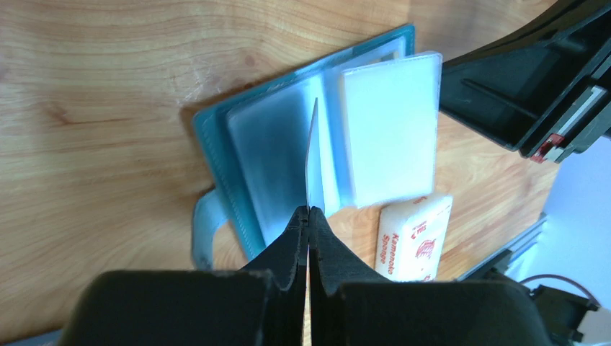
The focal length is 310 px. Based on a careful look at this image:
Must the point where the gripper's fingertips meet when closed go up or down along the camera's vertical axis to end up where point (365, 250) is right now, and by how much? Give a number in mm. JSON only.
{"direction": "down", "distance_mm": 47}

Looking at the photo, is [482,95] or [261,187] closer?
[261,187]

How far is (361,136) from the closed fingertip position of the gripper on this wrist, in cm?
5.6

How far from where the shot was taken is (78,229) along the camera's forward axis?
127 mm

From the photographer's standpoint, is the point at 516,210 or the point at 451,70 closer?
the point at 451,70

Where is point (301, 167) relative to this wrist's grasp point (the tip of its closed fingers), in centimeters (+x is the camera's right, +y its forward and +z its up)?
(-0.4, 3.3, 2.2)

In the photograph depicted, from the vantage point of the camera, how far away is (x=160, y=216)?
0.15 meters

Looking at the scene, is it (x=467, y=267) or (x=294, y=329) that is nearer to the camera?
(x=294, y=329)

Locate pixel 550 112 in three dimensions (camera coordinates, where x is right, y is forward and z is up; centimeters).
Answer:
(13.6, 17.6, 3.6)

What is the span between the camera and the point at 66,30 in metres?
0.10

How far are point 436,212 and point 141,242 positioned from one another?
221mm

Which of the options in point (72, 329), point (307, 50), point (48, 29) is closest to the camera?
point (72, 329)

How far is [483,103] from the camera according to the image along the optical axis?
0.643 feet

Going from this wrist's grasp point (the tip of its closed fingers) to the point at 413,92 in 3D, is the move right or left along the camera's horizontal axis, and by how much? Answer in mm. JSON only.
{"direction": "right", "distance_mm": 58}

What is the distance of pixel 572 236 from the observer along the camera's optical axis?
66.0 centimetres

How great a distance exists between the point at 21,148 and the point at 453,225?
1.279ft

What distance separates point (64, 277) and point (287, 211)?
10.8 cm

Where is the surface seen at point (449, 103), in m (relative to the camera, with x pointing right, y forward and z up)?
(0.091, 0.204, 0.048)

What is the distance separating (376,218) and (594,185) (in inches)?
24.33

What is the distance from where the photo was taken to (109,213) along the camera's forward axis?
132 millimetres

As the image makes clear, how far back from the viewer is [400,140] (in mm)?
181

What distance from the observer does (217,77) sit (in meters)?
0.14

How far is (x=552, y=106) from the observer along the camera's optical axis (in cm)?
17.3

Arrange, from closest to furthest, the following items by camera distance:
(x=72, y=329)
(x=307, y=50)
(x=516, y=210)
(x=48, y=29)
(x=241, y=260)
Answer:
(x=72, y=329), (x=48, y=29), (x=307, y=50), (x=241, y=260), (x=516, y=210)

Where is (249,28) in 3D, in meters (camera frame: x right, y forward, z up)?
(-0.028, 0.141, 0.067)

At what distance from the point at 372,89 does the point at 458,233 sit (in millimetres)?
300

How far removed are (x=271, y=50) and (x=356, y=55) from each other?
54 millimetres
